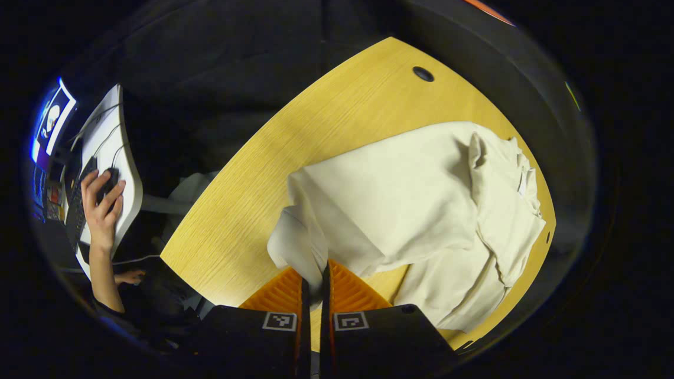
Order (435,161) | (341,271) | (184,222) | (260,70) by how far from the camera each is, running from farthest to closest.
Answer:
(260,70) > (435,161) > (184,222) > (341,271)

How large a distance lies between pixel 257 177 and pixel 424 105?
0.318 meters

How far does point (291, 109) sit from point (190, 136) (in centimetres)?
72.0

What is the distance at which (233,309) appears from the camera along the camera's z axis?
0.204ft

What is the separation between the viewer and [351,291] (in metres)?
0.100

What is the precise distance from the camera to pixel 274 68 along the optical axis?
518 millimetres

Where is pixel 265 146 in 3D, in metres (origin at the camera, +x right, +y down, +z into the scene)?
(-0.094, -0.065, 0.231)

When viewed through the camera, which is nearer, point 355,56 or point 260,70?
point 355,56

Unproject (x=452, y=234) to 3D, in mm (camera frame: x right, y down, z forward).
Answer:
(163, 72, 224)

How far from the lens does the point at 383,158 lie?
0.804 feet

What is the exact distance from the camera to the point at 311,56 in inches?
20.41

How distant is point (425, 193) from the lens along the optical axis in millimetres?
243

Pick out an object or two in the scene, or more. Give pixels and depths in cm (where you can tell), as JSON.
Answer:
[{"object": "cream long-sleeved garment", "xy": [415, 205], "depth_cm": 23.8}, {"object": "white desk", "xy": [129, 185]}, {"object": "lit screen", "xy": [49, 125]}, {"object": "wooden table", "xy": [326, 116], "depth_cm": 25.5}]

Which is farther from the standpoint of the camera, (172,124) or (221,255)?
(172,124)

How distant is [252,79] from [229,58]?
5.87 inches

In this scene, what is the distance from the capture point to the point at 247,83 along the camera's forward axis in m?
0.529

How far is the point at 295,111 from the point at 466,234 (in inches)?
12.83

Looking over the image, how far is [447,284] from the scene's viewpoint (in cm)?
21.3
